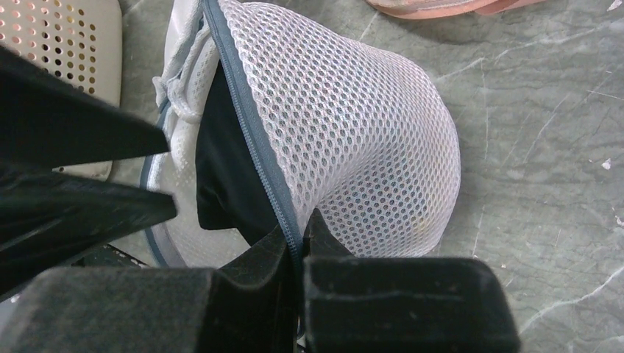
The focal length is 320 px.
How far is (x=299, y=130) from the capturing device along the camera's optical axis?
11.3 centimetres

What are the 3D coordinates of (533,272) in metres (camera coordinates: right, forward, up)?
(0.145, 0.213, -0.066)

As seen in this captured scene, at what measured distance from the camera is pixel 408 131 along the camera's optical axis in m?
0.153

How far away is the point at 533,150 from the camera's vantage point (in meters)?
0.208

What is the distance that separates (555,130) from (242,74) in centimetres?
20.0

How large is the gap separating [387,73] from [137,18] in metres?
0.321

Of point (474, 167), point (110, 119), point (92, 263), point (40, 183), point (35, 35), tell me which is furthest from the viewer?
point (92, 263)

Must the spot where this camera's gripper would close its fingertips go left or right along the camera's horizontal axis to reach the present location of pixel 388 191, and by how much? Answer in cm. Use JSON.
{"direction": "right", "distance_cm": 4.0}

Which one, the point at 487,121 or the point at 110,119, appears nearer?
the point at 110,119

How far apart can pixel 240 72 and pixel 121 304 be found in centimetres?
9.8

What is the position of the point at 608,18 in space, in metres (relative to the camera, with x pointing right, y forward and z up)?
(0.173, 0.188, 0.093)

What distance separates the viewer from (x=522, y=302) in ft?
0.709

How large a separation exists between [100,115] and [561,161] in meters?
0.258

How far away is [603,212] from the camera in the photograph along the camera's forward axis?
0.642 feet

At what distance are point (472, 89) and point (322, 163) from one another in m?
0.158

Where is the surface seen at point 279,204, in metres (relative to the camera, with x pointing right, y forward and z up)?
(-0.012, 0.100, -0.009)

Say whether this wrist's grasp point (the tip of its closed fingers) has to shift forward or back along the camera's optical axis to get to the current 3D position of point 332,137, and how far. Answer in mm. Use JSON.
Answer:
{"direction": "back", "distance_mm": 30}

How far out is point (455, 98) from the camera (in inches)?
8.83

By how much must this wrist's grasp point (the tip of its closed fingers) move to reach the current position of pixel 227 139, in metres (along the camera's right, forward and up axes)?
(-0.050, 0.049, 0.041)

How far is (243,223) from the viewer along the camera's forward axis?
0.208 meters

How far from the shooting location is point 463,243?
22.9cm

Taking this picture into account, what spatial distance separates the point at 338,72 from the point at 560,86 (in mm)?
160

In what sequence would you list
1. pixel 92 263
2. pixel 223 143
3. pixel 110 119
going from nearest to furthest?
pixel 110 119 < pixel 223 143 < pixel 92 263

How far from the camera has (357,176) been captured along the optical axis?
5.67 inches

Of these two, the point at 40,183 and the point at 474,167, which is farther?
the point at 474,167

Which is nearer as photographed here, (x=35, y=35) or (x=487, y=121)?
(x=487, y=121)

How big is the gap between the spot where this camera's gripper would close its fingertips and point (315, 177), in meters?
0.042
